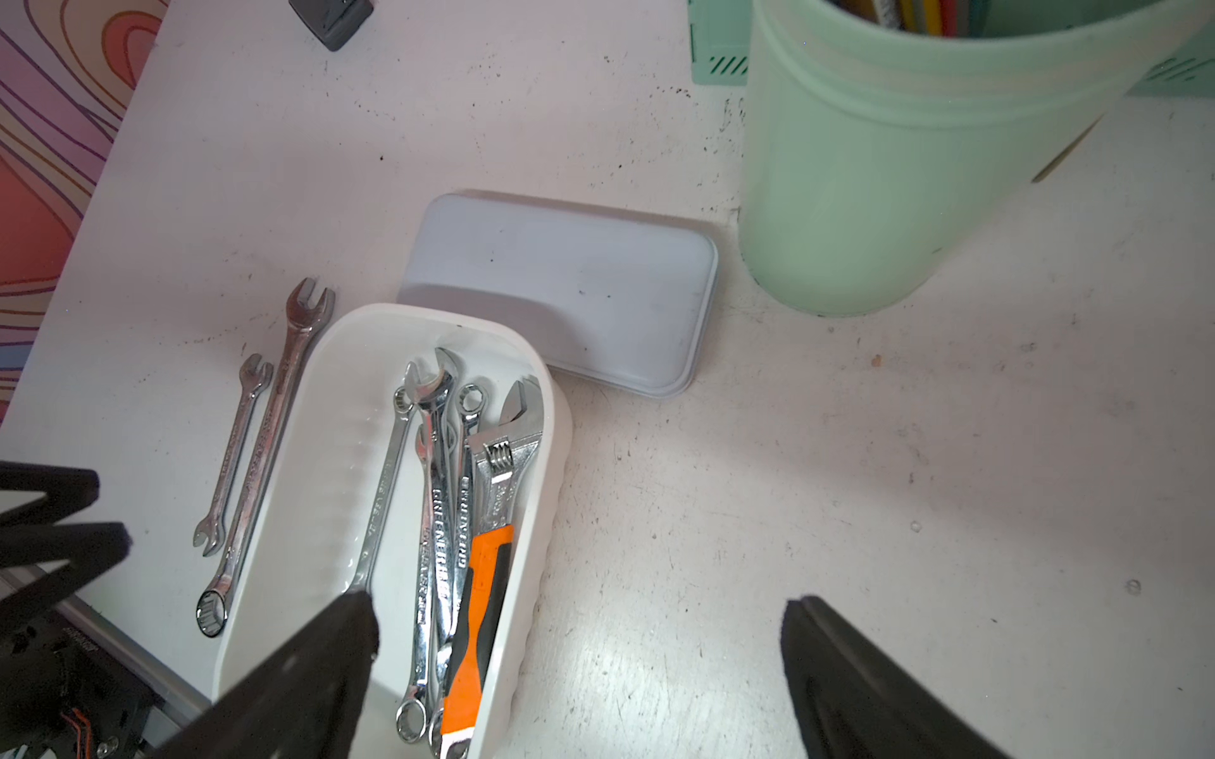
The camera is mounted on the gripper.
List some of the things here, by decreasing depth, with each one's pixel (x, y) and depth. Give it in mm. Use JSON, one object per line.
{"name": "silver wrench", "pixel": [254, 375], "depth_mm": 356}
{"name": "silver wrench", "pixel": [305, 323], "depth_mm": 348}
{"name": "silver wrench", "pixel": [404, 409], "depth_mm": 310}
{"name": "silver wrench", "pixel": [471, 398], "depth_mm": 294}
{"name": "white plastic tray", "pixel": [309, 530], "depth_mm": 279}
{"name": "silver wrench", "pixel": [432, 643], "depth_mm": 267}
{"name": "silver wrench", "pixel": [413, 716], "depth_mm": 262}
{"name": "light green bucket", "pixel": [872, 150], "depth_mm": 124}

